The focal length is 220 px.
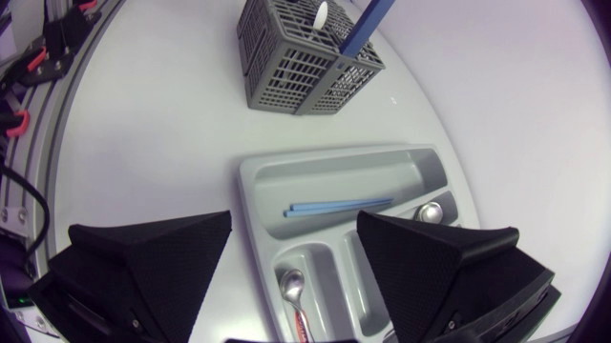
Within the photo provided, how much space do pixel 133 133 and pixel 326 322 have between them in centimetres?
29.3

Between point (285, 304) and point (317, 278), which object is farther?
point (317, 278)

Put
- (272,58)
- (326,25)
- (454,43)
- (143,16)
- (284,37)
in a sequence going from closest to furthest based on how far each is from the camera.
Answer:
(284,37)
(272,58)
(326,25)
(143,16)
(454,43)

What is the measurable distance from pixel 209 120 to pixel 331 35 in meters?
0.171

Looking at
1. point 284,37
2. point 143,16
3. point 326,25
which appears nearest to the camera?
point 284,37

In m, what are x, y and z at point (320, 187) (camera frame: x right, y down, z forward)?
(0.029, 0.032, 0.263)

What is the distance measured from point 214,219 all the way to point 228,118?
0.191 meters

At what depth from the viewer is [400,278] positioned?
6.3 cm

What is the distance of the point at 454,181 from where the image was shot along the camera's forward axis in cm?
47.0

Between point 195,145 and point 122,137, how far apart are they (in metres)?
0.088

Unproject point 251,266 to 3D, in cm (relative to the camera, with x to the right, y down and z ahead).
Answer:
(-4.4, 10.2, 18.9)

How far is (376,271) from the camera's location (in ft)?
0.263

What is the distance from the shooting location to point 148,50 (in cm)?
23.7

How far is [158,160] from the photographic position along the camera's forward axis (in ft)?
0.627

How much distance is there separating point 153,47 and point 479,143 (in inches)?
32.48

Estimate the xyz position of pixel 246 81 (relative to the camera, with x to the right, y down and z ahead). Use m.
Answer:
(-0.067, -0.107, 0.274)

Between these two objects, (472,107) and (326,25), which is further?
(472,107)

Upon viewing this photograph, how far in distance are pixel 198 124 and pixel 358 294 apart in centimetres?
27.1

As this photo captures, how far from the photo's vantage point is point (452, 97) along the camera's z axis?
55.5cm

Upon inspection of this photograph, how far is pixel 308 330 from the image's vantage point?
0.573ft

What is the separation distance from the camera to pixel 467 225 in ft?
1.389

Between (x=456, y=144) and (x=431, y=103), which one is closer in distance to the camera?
(x=456, y=144)

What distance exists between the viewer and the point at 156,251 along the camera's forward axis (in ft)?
0.143
